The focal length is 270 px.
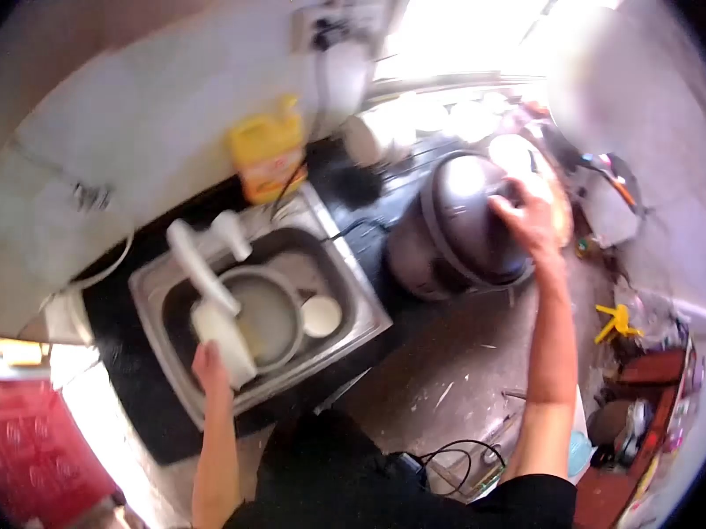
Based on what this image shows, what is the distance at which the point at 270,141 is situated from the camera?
1.561ft

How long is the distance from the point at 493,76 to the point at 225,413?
1229mm

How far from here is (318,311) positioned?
705 mm

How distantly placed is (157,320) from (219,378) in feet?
0.853

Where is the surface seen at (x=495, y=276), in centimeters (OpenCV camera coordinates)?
(23.3, 2.0, 39.9)

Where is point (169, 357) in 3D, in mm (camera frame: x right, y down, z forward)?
(-413, 213, 482)

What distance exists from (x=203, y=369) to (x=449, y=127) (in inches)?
33.15

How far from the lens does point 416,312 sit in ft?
4.294

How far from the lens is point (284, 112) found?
1.428 feet

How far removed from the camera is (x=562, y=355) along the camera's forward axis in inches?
10.40

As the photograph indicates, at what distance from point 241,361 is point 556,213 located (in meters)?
1.018

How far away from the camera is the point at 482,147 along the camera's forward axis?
0.718 metres

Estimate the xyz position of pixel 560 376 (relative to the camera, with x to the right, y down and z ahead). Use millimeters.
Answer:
(282, 151, 261)

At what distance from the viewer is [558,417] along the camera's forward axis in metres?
0.220

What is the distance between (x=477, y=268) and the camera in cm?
39.5

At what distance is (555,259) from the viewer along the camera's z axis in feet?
0.934

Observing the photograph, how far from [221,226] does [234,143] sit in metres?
0.166
